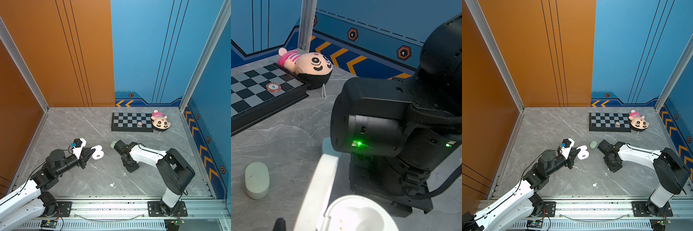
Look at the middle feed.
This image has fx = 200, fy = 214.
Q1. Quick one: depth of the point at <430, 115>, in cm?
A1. 19

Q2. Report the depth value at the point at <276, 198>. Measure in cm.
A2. 32

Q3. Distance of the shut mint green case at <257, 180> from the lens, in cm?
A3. 30

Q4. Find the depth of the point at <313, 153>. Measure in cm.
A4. 42

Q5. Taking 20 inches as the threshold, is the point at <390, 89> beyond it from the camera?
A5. No

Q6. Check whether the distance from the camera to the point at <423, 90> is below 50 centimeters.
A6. Yes

